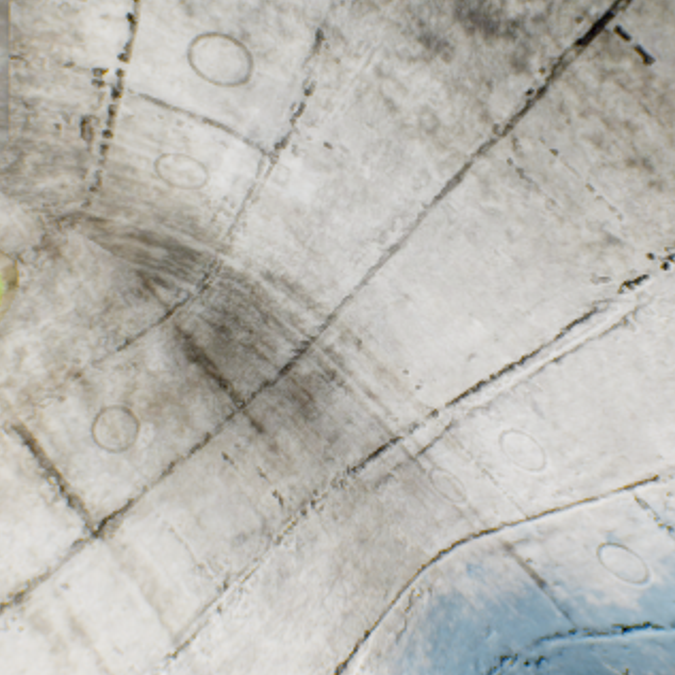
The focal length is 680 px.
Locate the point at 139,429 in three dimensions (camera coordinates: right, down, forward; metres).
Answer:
(-0.50, 0.23, 1.79)

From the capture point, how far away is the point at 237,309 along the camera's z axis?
6.11ft

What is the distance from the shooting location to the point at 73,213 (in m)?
1.61

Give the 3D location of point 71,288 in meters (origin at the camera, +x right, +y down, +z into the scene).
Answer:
(-0.65, -0.13, 1.70)

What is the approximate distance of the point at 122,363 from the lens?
1.80 meters

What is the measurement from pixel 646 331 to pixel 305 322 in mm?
867

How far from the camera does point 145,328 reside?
1832 millimetres

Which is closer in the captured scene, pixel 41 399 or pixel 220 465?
pixel 41 399

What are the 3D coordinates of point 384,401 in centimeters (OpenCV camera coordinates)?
(12, 16, 176)

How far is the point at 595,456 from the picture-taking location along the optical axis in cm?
138

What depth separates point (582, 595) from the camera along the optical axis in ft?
5.47

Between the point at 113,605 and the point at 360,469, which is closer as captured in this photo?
the point at 113,605

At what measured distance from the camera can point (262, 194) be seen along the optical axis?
1.47m

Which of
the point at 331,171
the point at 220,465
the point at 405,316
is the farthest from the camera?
the point at 220,465

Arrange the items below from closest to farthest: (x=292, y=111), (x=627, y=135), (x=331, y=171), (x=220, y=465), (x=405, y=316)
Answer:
(x=627, y=135) < (x=292, y=111) < (x=331, y=171) < (x=405, y=316) < (x=220, y=465)

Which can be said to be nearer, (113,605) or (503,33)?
(503,33)

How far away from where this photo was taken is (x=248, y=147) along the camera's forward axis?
1370mm

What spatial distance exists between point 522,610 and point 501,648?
0.14 metres

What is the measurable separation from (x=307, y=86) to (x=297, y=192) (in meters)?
0.27

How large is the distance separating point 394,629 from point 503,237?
3.87 ft

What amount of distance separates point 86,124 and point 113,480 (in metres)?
0.86

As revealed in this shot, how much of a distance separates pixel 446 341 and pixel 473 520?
578 millimetres

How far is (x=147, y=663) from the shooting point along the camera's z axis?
1637 mm
